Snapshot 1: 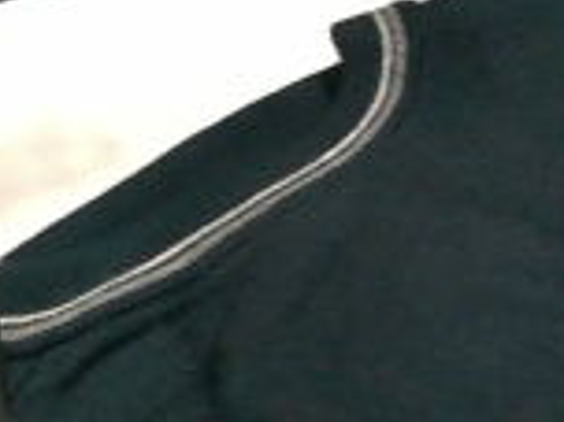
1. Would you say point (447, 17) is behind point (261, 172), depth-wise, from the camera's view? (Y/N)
Y
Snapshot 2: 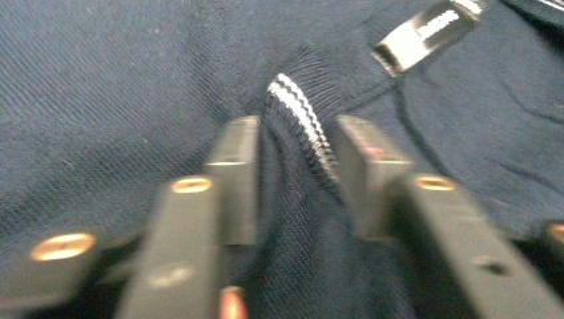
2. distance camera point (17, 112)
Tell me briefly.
Point (17, 112) sits about 3.8 inches away.
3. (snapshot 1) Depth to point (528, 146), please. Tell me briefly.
Close to 10.2 inches.
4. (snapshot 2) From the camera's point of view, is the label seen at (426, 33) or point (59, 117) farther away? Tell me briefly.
Probably the label seen at (426, 33).
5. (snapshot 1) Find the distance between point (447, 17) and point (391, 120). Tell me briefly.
Looks like 2.7 inches.
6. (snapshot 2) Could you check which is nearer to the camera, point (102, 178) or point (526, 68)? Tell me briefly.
It's point (102, 178).
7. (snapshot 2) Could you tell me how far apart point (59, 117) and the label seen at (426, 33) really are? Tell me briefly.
Best guess: 6.2 inches.
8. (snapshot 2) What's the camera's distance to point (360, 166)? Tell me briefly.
The depth is 3.4 inches.
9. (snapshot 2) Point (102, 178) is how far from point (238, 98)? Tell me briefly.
Close to 2.1 inches.
